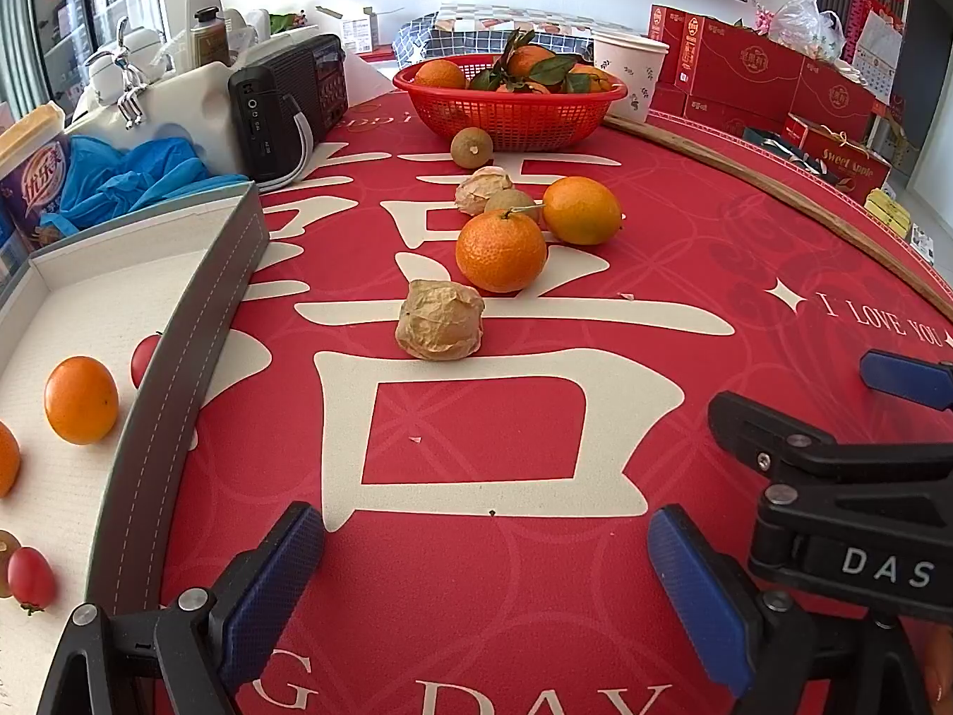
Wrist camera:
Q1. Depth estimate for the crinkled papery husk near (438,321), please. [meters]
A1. 0.135

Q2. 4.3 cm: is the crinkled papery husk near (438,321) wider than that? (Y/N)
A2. N

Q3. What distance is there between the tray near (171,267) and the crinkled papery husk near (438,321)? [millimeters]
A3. 174

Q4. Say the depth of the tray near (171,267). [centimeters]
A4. 18.8

